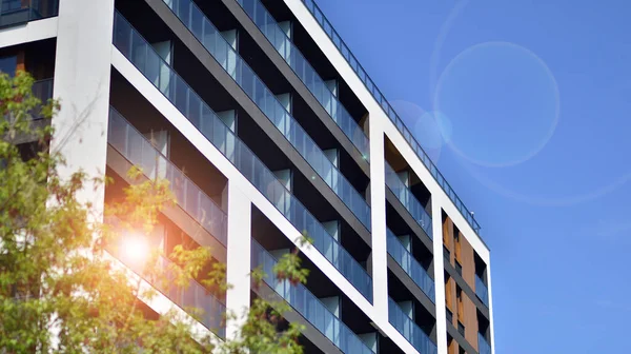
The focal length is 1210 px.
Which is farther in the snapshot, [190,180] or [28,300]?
[190,180]

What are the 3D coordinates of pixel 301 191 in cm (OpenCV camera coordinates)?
(-53, 53, 4544)

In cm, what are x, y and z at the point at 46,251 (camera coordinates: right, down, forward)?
(-453, 125, 2047)

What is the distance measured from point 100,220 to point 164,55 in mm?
12323

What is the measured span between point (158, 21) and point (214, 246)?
6859 mm

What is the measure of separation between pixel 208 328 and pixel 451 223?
27.5m

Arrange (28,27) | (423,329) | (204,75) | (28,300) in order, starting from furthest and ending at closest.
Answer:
(423,329)
(204,75)
(28,27)
(28,300)

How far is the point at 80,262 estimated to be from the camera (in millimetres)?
20859

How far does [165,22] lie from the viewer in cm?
3544

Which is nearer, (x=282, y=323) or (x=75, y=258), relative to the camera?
(x=75, y=258)

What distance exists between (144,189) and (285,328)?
803 inches

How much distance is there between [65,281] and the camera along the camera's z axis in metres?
20.5

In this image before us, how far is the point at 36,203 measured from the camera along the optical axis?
2069 centimetres

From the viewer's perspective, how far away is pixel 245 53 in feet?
140

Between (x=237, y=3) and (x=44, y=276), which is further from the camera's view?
(x=237, y=3)

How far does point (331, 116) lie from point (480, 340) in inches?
814

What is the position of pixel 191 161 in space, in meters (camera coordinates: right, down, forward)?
(-3.75, -0.46, 36.88)

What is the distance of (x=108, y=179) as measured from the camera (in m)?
22.5

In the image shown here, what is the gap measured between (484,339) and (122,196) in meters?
35.8

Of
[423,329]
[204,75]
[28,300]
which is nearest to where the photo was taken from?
[28,300]

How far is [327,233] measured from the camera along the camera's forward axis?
45.9 meters

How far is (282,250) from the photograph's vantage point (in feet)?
140

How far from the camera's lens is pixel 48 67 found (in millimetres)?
32344
